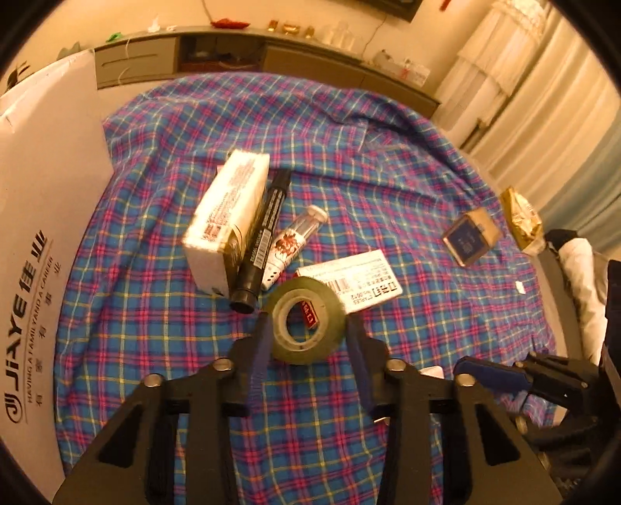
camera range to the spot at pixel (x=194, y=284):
135 millimetres.
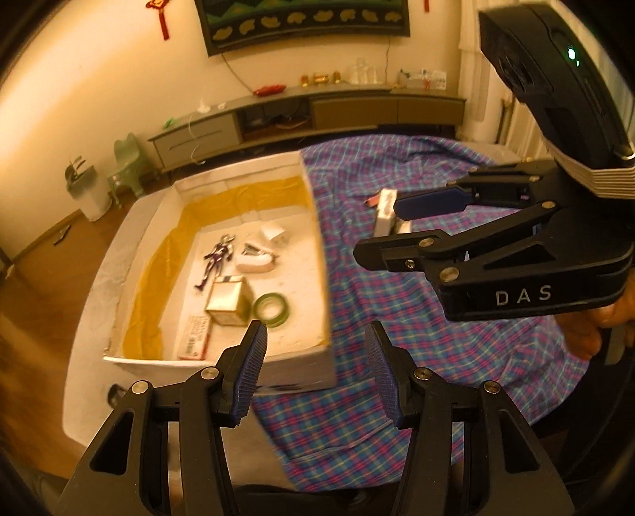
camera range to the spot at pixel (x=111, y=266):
429 millimetres.
